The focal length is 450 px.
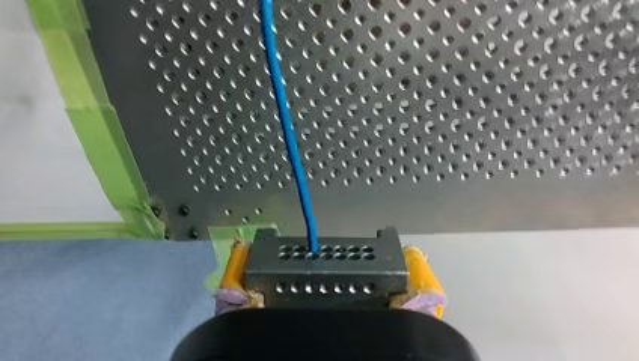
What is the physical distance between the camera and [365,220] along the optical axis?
0.427 m

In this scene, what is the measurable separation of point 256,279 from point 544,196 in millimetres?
349

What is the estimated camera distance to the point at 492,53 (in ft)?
1.059

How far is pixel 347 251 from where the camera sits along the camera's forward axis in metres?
0.119

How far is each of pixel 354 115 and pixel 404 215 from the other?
0.373ft

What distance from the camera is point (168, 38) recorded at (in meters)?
0.337

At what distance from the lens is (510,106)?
344 mm

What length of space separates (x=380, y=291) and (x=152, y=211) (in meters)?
0.371

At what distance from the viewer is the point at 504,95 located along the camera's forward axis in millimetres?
339

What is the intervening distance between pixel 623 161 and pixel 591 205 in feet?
0.153

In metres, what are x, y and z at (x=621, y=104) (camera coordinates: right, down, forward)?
(0.222, -0.066, 0.336)

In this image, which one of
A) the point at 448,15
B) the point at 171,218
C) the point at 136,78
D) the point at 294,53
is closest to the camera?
the point at 448,15

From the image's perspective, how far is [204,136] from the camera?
0.385 metres

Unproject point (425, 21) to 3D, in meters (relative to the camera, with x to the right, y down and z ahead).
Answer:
(0.072, -0.118, 0.313)

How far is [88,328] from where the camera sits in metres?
0.602

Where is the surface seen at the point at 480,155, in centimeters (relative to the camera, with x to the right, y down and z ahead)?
(13.0, -3.1, 37.3)

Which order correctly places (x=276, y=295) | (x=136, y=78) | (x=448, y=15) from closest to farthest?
1. (x=276, y=295)
2. (x=448, y=15)
3. (x=136, y=78)

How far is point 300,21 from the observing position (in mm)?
321

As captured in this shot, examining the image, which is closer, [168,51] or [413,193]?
[168,51]

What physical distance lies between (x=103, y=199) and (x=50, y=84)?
0.121 meters

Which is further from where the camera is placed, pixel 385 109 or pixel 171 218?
pixel 171 218

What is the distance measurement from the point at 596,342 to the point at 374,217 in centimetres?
52.4

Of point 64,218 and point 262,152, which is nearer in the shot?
point 262,152
